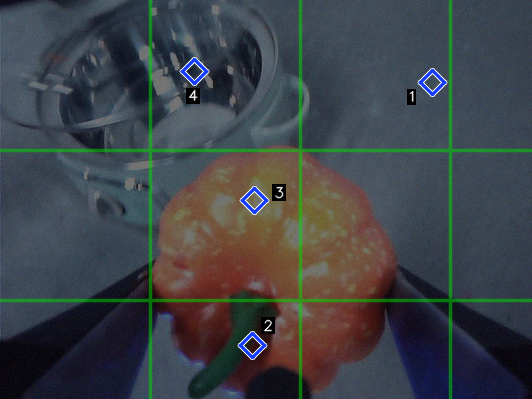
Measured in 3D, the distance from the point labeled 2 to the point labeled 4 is 43.4 cm.
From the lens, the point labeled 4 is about 47.5 cm away.
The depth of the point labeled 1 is 49.9 cm.
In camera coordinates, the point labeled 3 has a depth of 10.0 cm.
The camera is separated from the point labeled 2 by 10.2 cm.
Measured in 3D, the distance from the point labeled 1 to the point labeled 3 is 47.9 cm.
